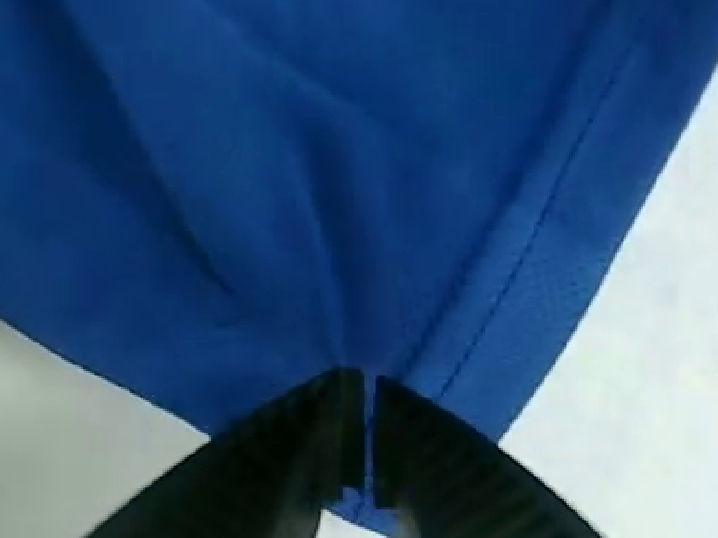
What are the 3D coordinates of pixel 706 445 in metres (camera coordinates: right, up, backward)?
(0.069, -0.035, -0.161)

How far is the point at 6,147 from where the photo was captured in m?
0.160

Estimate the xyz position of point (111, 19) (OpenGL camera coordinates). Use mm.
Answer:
(-45, 45, -155)

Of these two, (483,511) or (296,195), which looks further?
(296,195)

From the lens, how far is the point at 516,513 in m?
0.098

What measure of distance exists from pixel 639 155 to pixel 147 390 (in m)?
0.104

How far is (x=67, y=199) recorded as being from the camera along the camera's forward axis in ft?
0.526

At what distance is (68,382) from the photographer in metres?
0.166

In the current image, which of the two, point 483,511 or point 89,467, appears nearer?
point 483,511

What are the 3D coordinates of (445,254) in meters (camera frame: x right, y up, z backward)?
(0.016, 0.003, -0.157)

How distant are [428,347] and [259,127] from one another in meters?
0.052

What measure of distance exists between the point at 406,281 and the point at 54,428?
0.076 metres

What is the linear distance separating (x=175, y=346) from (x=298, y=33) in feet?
0.208

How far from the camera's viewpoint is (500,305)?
6.12 inches

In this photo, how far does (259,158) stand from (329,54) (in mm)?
24

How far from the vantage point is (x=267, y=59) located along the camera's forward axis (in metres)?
0.157

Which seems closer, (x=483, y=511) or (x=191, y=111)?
(x=483, y=511)

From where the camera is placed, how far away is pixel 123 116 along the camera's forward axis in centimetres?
15.7

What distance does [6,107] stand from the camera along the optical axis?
0.160 m

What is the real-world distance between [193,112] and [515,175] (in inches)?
2.41

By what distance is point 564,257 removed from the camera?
156mm
